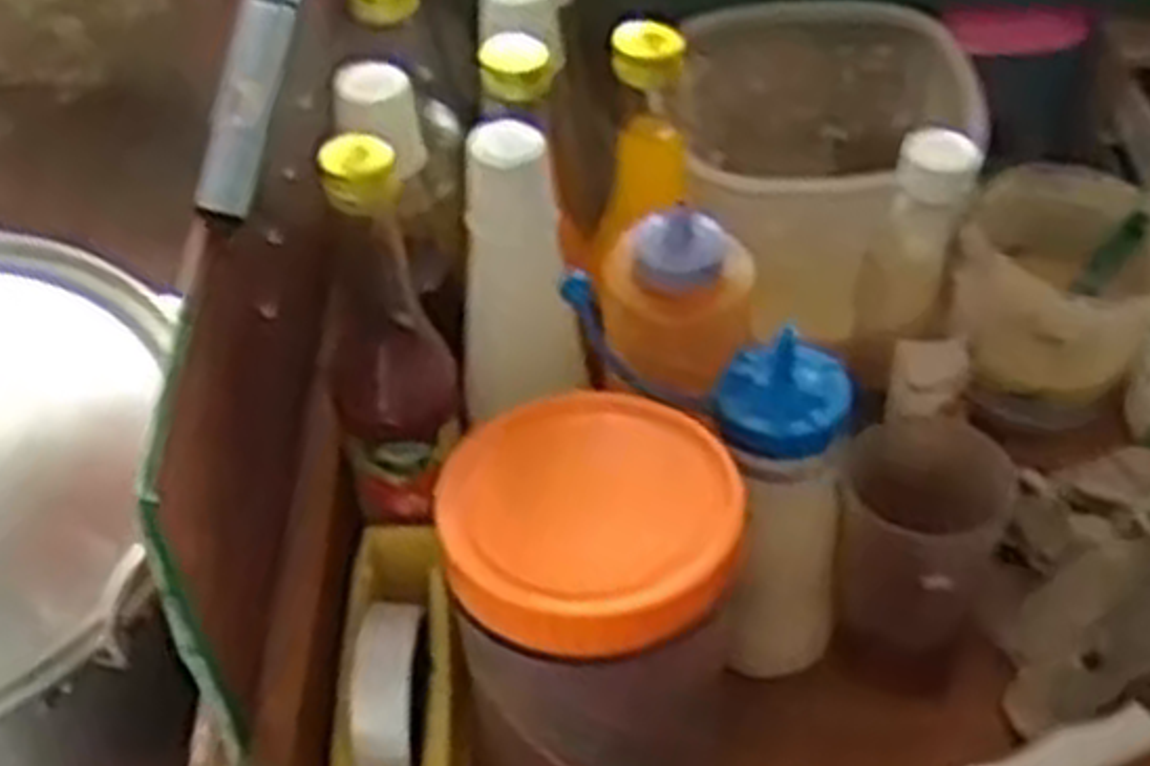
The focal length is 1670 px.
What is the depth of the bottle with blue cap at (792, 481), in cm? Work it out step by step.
Edge pixels: (784, 326), (784, 676)
Real size ≈ 16.6 cm
Apparent size = 676 - 326 = 350 px
Distance from the camera = focal length × real size / apparent size = 1670 × 16.6 / 350 = 79.2 cm
